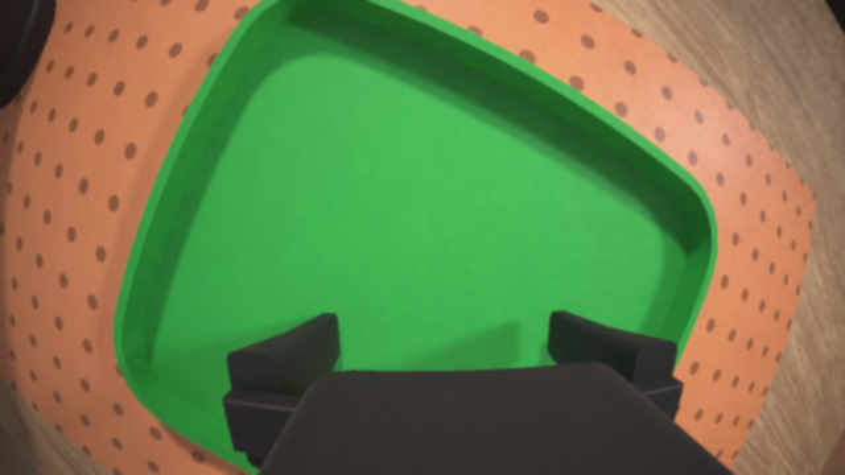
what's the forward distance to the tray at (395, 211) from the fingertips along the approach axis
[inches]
0.3in.
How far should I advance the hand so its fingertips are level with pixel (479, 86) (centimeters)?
1.3cm.
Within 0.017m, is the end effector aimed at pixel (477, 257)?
No.
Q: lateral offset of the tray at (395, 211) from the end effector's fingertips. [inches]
Left: 0.7in.
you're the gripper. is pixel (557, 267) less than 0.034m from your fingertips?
No.
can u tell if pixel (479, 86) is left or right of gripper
Right.
